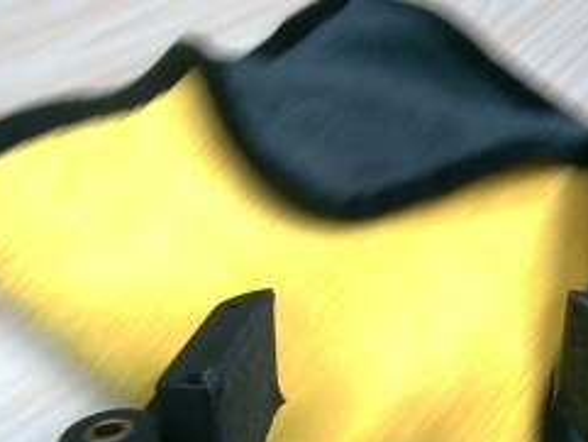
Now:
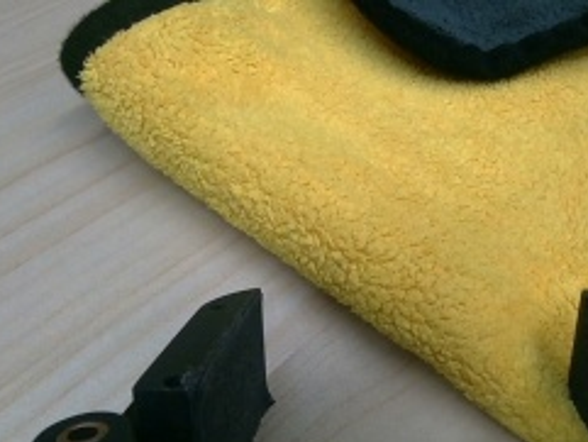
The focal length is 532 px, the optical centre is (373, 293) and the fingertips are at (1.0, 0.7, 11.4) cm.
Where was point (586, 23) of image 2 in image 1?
[432, 183]
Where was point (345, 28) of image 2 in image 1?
[216, 160]
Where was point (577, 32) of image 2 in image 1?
[422, 190]
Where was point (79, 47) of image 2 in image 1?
out of view
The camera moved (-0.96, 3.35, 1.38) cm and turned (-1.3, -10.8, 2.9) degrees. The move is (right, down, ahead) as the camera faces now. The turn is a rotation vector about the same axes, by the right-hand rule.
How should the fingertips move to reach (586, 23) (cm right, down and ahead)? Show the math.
Match in image 1: (432, 183)
Lens distortion: small
Corrected for the turn = (432, 183) rotated by (1.3, 10.8, -2.9) degrees = (531, 160)
Disparity in y = 160 - 23 = 137 px
Pixels from centre = 160 - 293 = -133 px
Depth = (focal length * move down - pixels from centre * move ahead) / disparity = (532 * 3.35 - (-133) * 1.38) / 137 = (1782.2 - (-183.54)) / 137 = 1965.74 / 137 = 14.3 cm
Right of the camera = (x - centre x) * depth / focal length = (586 - 373) * 14.3 / 532 = 5.7 cm
Down from the camera = (y - centre y) * depth / focal length = (23 - 293) * 14.3 / 532 = -7.3 cm
From the fingertips = (right, down, depth) - fingertips = (5.7, -7.3, 14.3) - (1.0, 0.7, 11.4) = (4.7, -8.0, 2.9) cm
Between the fingers? no
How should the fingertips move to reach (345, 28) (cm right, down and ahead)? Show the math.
Match in image 1: (216, 160)
Lens distortion: small
Corrected for the turn = (216, 160) rotated by (1.3, 10.8, -2.9) degrees = (313, 158)
Disparity in y = 158 - 28 = 130 px
Pixels from centre = 158 - 293 = -135 px
Depth = (focal length * move down - pixels from centre * move ahead) / disparity = (532 * 3.35 - (-135) * 1.38) / 130 = (1782.2 - (-186.3)) / 130 = 1968.5 / 130 = 15.1 cm
Right of the camera = (x - centre x) * depth / focal length = (345 - 373) * 15.1 / 532 = -0.8 cm
Down from the camera = (y - centre y) * depth / focal length = (28 - 293) * 15.1 / 532 = -7.5 cm
From the fingertips = (right, down, depth) - fingertips = (-0.8, -7.5, 15.1) - (1.0, 0.7, 11.4) = (-1.8, -8.2, 3.7) cm
Between the fingers? no
